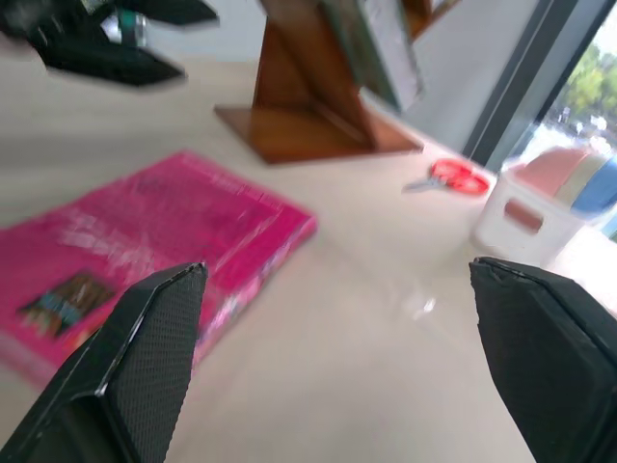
So how far away from us is the pink book at pixel (146, 251) in this picture? (in cm) Leave out the unit. 27.1
Range to the point at pixel (370, 48)? (in cm) Leave out the unit. 38.6
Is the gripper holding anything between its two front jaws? No, the jaws are empty.
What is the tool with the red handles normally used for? Cutting things like paper
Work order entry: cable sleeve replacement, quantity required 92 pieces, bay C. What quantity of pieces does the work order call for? The work order calls for 92 pieces.
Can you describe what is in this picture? A gripper's dark jaws are held over a pale tabletop with a bright pink book-like item, a brown wooden stand, red-handled scissors and a white container near a window.
I want the one farther from the camera, pixel (168, 206) or pixel (119, 340). pixel (168, 206)
